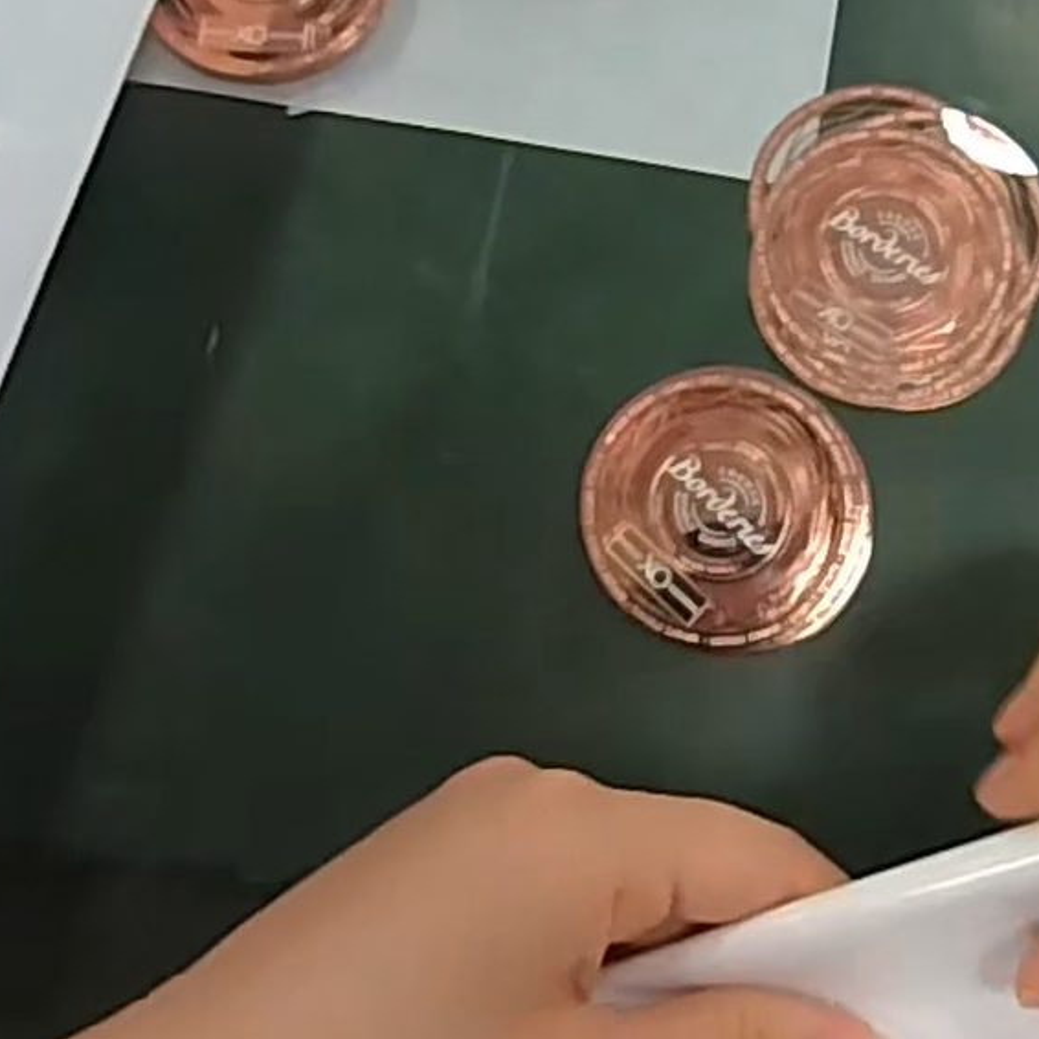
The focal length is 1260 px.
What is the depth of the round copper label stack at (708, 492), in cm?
28.4
